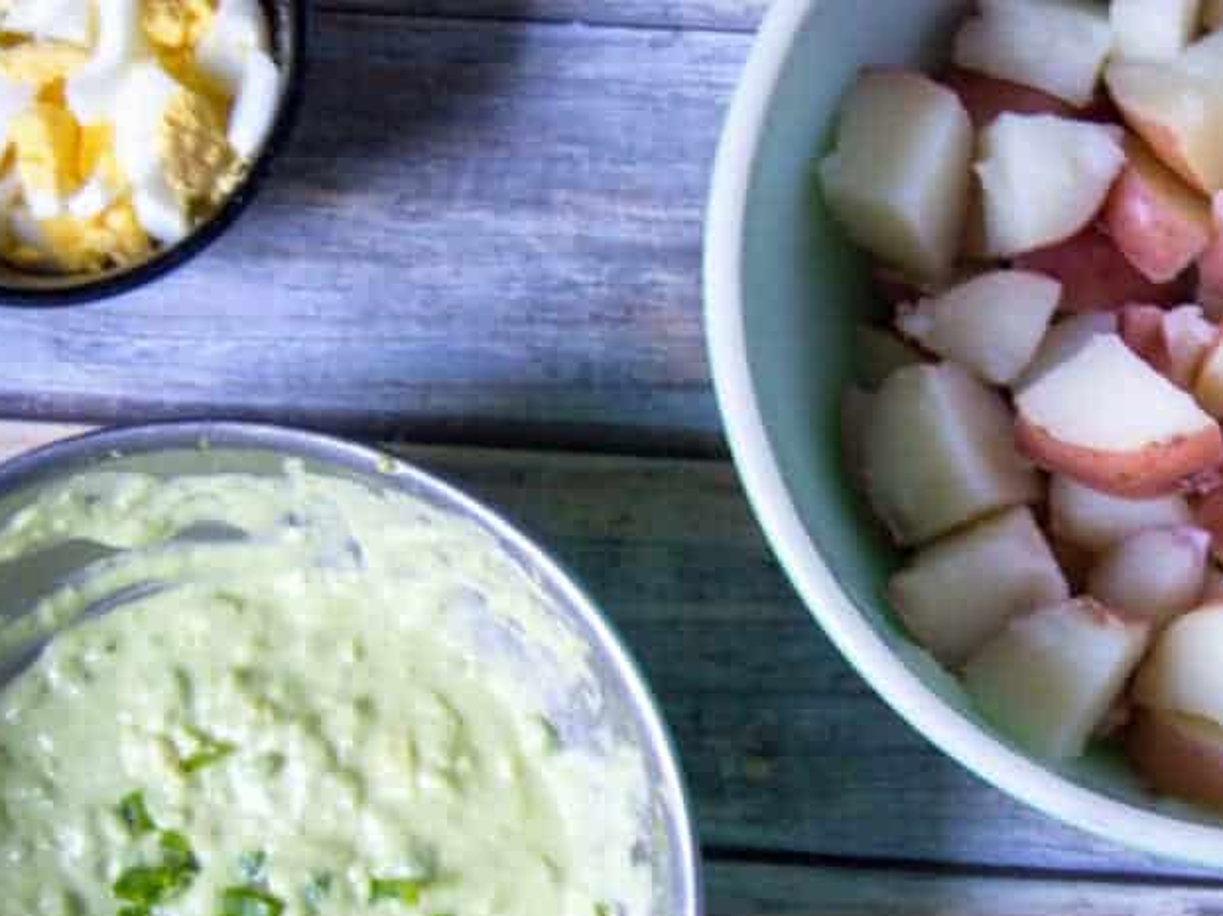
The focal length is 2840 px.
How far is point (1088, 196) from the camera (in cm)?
44.3
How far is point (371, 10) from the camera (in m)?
0.499
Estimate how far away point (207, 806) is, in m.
0.476
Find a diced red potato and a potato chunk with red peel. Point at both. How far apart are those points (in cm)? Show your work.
Diced red potato: pixel (1115, 422), depth ~ 43.2 cm
Potato chunk with red peel: pixel (901, 172), depth ~ 44.1 cm
Offset in the image plane ~ 5.0 cm
Depth offset = 44.1 - 43.2 = 0.9 cm
Distance = sqrt(offset in the image plane**2 + depth offset**2) = sqrt(5.0**2 + 0.9**2) = 5.1 cm
